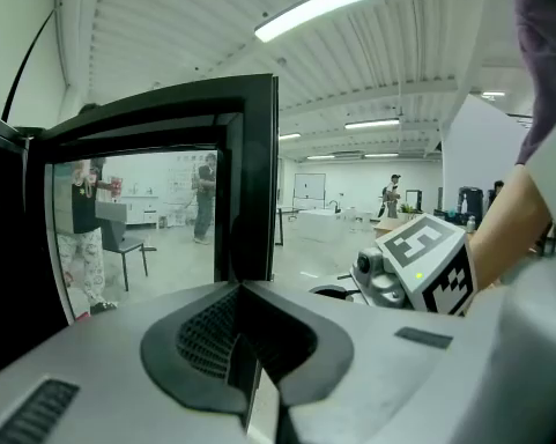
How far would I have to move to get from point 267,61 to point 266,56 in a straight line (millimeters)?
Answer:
About 145 mm.
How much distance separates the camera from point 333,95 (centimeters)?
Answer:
About 310.1 cm.
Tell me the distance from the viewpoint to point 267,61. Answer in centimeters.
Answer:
About 205.2 cm.
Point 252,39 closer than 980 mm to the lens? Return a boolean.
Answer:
False
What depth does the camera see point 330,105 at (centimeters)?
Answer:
About 325.2 cm.
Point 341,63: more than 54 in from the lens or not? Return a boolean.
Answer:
True
